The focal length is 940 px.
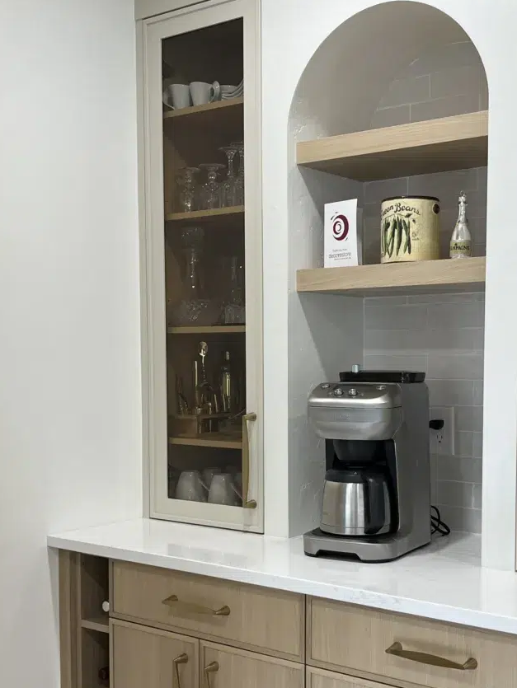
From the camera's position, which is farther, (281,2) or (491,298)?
(281,2)

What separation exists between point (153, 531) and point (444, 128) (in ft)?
4.34

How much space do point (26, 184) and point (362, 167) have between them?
2.91ft

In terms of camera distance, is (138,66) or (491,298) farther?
(138,66)

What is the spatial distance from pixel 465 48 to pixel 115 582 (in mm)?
1703

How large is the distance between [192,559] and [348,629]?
1.51ft

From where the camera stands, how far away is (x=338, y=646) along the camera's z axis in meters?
1.96

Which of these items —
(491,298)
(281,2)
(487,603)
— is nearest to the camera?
(487,603)

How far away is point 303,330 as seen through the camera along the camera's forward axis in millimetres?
2554

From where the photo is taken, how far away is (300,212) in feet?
8.32

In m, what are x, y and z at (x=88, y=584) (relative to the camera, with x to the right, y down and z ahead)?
(-0.47, 0.67, 2.59)

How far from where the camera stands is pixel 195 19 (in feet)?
8.88

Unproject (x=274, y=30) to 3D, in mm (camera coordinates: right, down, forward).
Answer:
(44, -817, 2527)

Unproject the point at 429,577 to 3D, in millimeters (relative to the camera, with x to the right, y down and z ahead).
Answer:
(376, 514, 2017)

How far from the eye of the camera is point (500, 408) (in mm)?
2088

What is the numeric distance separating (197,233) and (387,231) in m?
0.60

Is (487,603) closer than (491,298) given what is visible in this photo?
Yes

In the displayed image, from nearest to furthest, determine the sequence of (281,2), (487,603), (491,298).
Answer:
(487,603), (491,298), (281,2)

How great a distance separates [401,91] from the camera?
271 centimetres

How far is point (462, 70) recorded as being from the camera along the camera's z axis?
2.58 meters

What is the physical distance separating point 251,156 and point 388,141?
0.43m

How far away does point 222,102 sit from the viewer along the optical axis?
2669mm

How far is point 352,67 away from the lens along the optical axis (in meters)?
2.60
